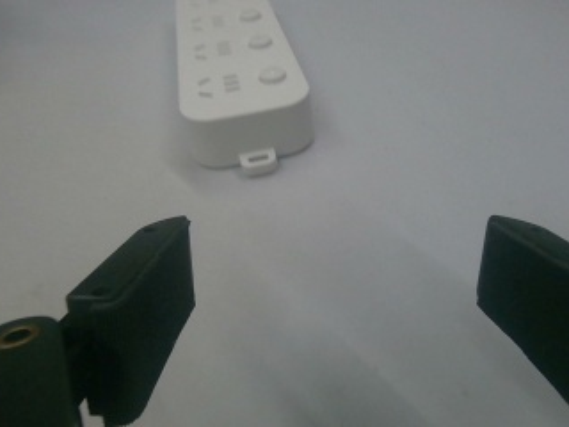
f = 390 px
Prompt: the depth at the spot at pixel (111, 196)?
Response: 7.9 in.

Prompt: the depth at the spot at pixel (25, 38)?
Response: 13.5 in.

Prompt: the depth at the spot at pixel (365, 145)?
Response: 8.4 in.

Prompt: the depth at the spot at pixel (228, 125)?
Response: 7.4 in.

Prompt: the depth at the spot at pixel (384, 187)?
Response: 7.5 in.

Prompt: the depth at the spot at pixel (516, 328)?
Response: 3.2 in.

